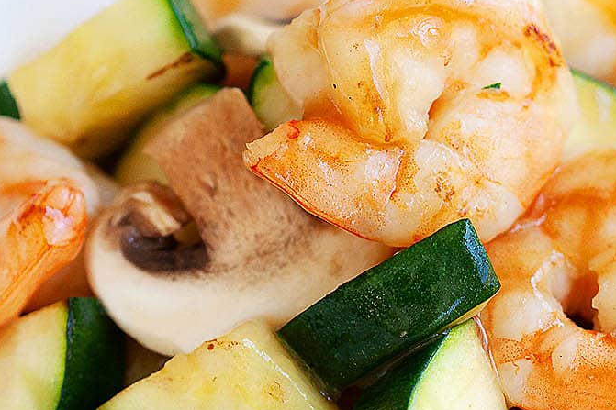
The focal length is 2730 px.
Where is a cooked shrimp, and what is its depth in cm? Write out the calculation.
Location: (420, 99)
Edge pixels: (262, 175), (549, 33)
Size in the image = sqrt((549 - 262)^2 + (175 - 33)^2) = 320 px
Actual size ≈ 4.2 cm
Depth = focal length * actual size / size in the image = 2730 * 4.2 / 320 = 35.8 cm
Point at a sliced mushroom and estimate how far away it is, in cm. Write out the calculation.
Location: (227, 249)
Edge pixels: (88, 256), (386, 249)
Size in the image = sqrt((386 - 88)^2 + (256 - 249)^2) = 298 px
Actual size ≈ 4.0 cm
Depth = focal length * actual size / size in the image = 2730 * 4.0 / 298 = 36.6 cm
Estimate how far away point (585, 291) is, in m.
0.363
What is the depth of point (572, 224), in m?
0.362
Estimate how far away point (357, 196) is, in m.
0.348
